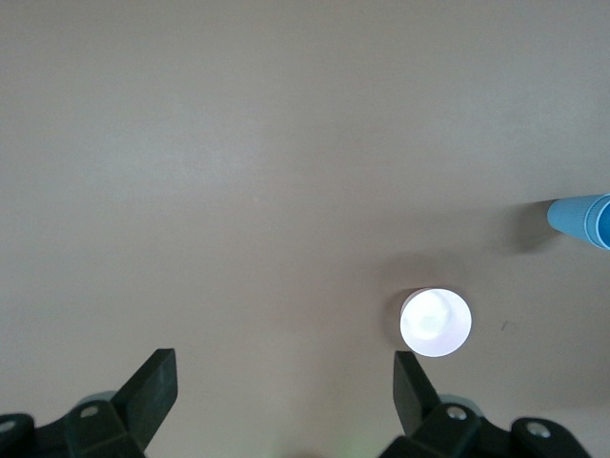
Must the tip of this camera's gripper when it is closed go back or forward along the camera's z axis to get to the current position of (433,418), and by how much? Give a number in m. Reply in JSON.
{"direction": "back", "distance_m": 0.061}

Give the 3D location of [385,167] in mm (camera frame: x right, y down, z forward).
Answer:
(129, -109, 616)

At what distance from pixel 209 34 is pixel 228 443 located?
2.363 ft

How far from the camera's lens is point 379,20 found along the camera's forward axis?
0.581 m

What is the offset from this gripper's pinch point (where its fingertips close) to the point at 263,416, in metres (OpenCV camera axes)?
(-0.072, 0.278, 0.519)

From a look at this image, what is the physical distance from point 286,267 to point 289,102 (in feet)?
0.904

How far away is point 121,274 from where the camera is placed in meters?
0.645

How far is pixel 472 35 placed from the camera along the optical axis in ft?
1.918

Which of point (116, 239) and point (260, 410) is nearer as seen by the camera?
point (116, 239)

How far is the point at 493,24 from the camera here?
58.2cm

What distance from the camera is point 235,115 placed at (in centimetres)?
60.5

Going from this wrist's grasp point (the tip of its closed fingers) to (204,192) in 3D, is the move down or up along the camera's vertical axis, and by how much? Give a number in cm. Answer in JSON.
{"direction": "up", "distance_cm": 13.1}

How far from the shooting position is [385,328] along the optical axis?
65.8cm

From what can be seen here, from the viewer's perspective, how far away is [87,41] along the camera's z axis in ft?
1.928

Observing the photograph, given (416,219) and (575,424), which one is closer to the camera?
(416,219)

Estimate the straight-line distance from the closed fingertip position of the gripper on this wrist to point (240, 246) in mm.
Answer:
486

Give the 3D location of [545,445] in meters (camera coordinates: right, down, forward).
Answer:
(0.058, 0.052, 0.089)

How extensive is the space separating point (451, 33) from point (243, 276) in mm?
523

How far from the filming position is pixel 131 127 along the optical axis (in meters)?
0.608

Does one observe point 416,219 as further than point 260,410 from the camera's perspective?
No

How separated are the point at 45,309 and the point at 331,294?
0.511 m

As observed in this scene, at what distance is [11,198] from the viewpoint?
62.6cm

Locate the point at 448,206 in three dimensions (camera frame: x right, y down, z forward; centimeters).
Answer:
(23.8, -4.5, 62.6)

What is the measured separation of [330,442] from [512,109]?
671mm

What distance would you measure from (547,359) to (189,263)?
66.6 centimetres
